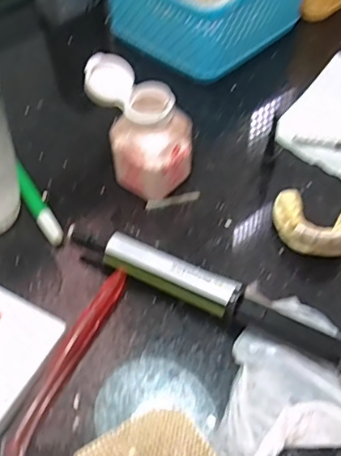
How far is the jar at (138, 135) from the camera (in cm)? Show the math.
Endpoints: (107, 52), (159, 199)
Real size: about 10.2 cm
Size in the image = sqrt((159 - 107)^2 + (199 - 52)^2) = 156 px
Focal length: about 500 px
Depth = focal length * real size / size in the image = 500 * 10.2 / 156 = 32.7 cm
